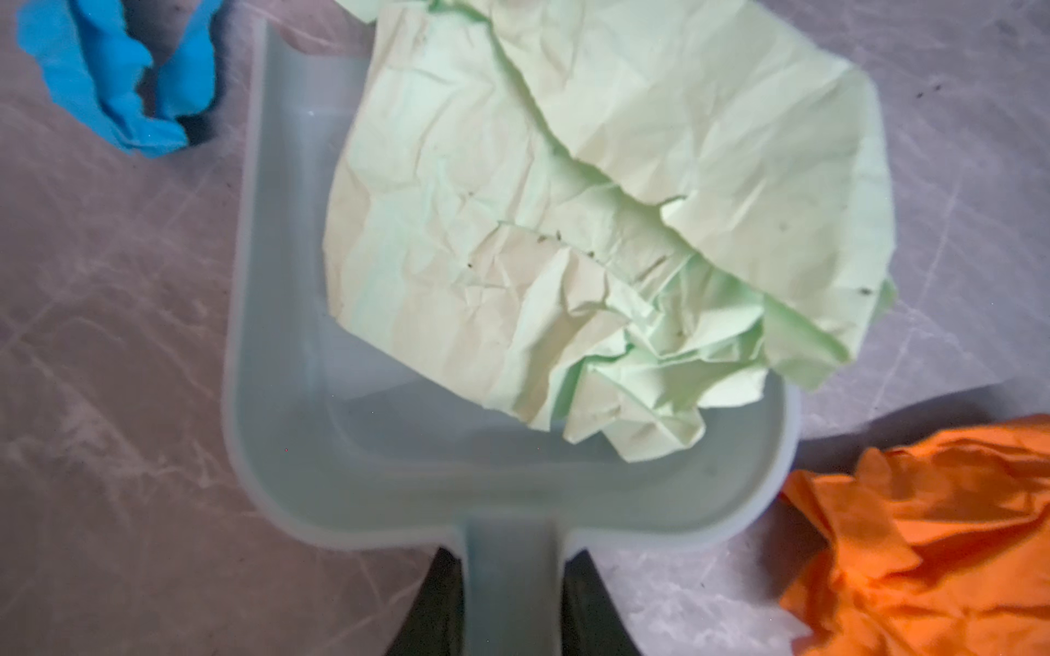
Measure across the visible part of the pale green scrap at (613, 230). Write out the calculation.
Actual span: about 11.1 cm
Edge pixels: (325, 230), (893, 230)
Span in pixels = 893 - 325 = 568 px
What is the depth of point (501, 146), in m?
0.085
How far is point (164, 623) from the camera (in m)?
0.099
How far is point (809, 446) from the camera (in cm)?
10.5
